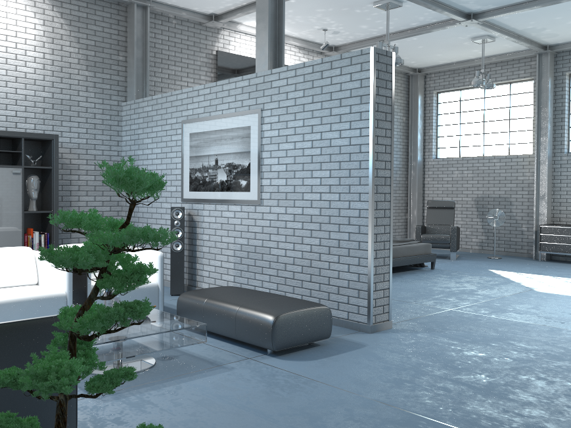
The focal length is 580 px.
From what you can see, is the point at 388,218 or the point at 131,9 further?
the point at 131,9

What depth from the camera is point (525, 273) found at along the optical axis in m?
9.19

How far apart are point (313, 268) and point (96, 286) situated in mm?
3725

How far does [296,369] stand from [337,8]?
6300mm

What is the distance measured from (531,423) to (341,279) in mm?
2396

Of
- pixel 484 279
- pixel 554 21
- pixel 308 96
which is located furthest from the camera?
pixel 554 21

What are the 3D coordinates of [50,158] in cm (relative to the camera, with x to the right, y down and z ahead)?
(-289, -68, 709)

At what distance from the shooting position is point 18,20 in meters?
7.26

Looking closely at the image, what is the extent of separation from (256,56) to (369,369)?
359cm

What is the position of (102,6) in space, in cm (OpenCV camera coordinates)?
(-256, -290, 803)

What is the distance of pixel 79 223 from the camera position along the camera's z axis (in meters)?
2.13

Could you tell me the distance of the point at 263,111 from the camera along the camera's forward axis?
6093 millimetres

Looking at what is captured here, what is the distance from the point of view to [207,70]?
30.6 ft

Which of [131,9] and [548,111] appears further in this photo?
[548,111]

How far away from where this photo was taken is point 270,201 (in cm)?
605

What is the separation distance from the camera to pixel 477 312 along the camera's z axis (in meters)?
6.10

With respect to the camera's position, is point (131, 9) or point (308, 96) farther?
point (131, 9)

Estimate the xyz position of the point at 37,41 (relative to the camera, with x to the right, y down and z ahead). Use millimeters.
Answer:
(-3211, -2236, 7440)

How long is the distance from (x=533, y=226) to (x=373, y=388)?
8.87 m

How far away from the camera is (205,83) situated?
9.30 metres

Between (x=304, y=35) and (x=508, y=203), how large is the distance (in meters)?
5.28

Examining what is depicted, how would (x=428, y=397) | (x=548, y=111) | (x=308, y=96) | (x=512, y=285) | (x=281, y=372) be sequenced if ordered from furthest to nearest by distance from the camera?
(x=548, y=111) → (x=512, y=285) → (x=308, y=96) → (x=281, y=372) → (x=428, y=397)

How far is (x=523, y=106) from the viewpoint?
38.4 ft
